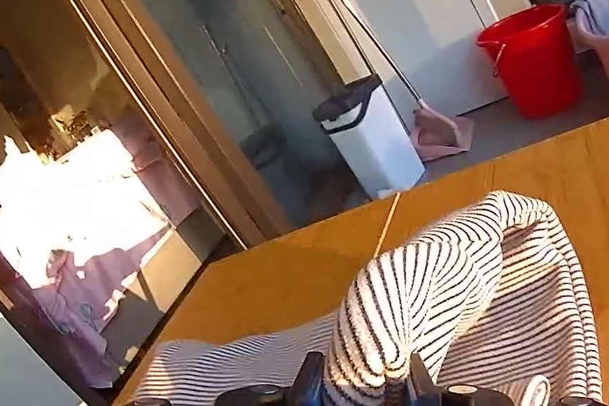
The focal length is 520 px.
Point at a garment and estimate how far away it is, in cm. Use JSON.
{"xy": [605, 12], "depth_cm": 139.7}
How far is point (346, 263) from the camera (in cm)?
43.3
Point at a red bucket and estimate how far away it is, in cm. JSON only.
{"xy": [530, 47], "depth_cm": 149.7}
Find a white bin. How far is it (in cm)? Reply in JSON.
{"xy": [360, 120], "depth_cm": 158.7}
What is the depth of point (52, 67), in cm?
153.0
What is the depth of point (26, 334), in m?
0.782
